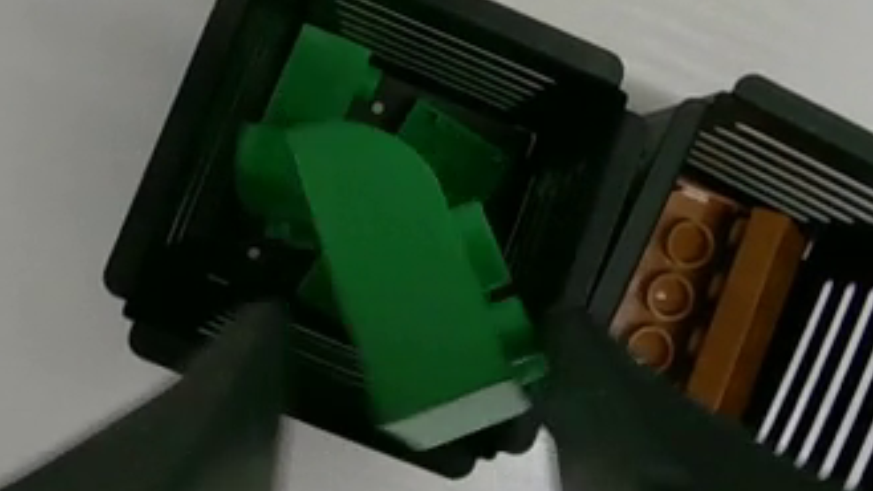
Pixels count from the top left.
Q: Is the orange-brown lego located at <768, 261> sitting left or right of the fingertips?
A. right
B. left
A: A
